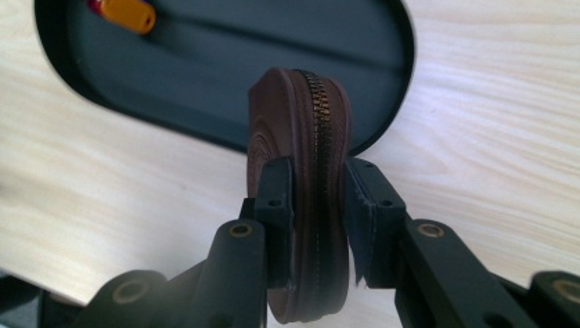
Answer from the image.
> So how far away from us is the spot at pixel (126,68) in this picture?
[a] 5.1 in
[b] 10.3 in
[b] 10.3 in
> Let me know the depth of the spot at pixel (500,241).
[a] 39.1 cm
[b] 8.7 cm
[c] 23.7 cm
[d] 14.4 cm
[c] 23.7 cm
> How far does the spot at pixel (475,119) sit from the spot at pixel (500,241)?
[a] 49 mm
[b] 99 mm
[b] 99 mm
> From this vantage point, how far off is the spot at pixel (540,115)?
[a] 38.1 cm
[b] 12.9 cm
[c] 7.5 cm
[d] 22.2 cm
[d] 22.2 cm
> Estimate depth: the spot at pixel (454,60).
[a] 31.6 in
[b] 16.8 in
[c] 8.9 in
[c] 8.9 in
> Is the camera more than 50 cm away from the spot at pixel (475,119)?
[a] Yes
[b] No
[b] No
